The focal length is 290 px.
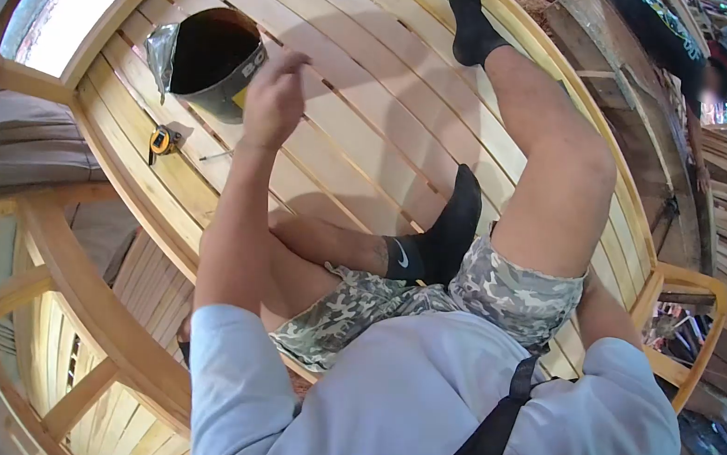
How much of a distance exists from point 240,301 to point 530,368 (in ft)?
1.081

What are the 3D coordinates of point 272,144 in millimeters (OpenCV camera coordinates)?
(-115, -105, 341)

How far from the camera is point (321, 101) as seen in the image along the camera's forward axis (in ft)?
1.735

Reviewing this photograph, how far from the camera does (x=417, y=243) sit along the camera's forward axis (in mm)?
527

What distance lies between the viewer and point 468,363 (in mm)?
280

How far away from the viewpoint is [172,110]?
1.607 feet

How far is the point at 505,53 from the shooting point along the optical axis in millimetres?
384

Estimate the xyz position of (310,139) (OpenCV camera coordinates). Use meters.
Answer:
(-0.104, -0.171, 0.533)

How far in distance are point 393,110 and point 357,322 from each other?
404mm

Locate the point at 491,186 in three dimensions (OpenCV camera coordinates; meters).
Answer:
(0.278, -0.089, 0.575)

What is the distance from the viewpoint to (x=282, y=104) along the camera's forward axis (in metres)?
0.314

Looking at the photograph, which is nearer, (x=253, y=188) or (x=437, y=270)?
(x=253, y=188)

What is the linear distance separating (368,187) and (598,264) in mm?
723

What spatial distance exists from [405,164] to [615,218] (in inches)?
26.67

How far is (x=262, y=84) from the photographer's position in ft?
0.990

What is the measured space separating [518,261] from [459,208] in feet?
0.691

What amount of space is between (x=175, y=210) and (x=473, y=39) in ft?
2.365

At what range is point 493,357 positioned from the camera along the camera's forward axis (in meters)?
0.294

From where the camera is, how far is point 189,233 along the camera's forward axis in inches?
20.63

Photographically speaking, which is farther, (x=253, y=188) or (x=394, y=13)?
(x=394, y=13)
